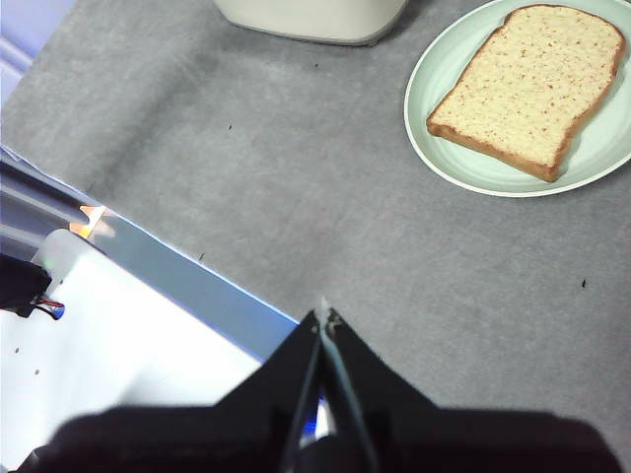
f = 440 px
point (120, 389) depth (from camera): 0.46 m
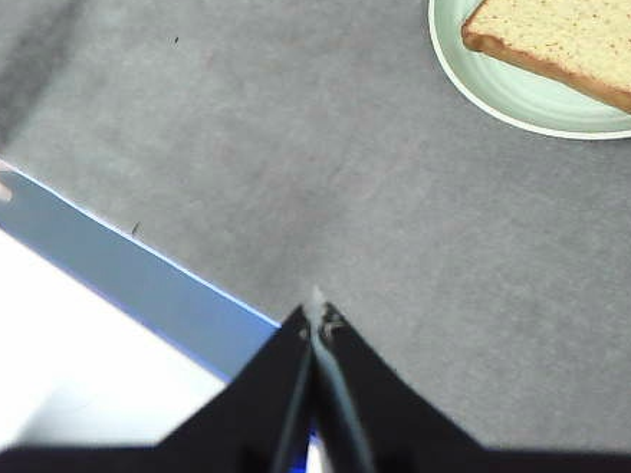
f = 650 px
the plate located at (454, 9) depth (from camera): 0.40 m
